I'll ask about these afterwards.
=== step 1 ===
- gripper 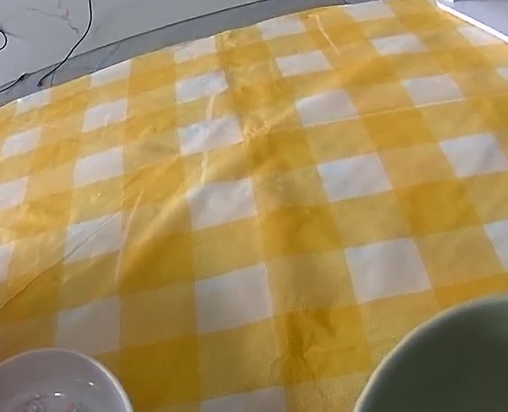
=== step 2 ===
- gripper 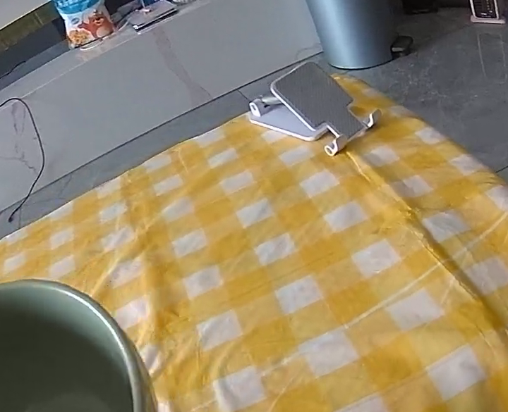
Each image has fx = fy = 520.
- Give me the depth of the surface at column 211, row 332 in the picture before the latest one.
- approximately 19.0 centimeters
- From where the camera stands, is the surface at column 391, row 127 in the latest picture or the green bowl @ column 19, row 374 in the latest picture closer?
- the green bowl @ column 19, row 374 in the latest picture
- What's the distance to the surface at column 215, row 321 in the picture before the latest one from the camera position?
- approximately 19.3 centimeters
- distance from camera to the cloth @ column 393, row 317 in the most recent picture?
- approximately 32.0 centimeters
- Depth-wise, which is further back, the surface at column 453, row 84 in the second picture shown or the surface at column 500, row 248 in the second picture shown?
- the surface at column 453, row 84 in the second picture shown
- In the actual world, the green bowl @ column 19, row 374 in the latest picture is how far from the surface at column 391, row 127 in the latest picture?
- approximately 41.4 centimeters
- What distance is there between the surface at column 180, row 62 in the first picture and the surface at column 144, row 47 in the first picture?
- approximately 95.7 centimeters
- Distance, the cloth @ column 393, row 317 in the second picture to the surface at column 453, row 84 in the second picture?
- approximately 110.2 centimeters
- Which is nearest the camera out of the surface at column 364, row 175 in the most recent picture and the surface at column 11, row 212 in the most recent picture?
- the surface at column 364, row 175 in the most recent picture
